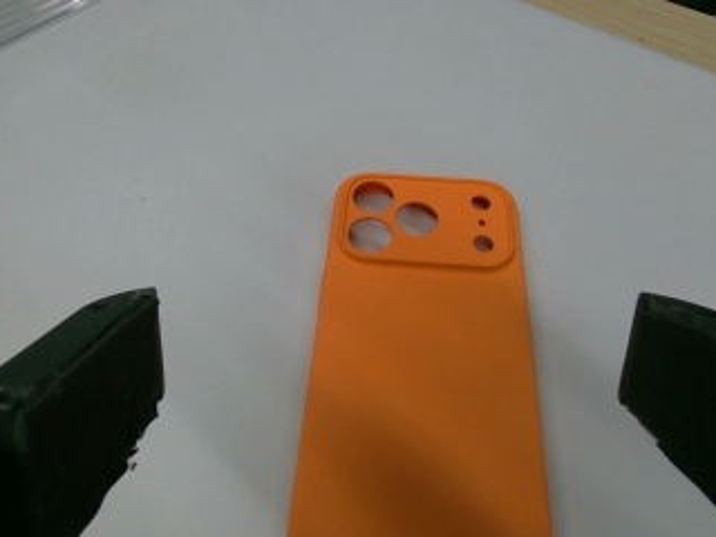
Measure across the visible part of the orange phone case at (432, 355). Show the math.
Physical size ≈ 7.4 cm
Opposite edges: (314, 355), (533, 355)
Apparent size = 533 - 314 = 219 px
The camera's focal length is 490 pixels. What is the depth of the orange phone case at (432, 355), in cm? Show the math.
Depth = focal length × physical size / apparent size = 490 × 7.4 / 219 = 16.6 cm
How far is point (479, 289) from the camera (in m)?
0.177
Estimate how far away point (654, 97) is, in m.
0.241
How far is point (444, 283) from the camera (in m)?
0.179
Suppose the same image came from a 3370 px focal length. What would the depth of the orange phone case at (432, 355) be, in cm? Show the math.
Depth = focal length × physical size / apparent size = 3370 × 7.4 / 219 = 113.9 cm
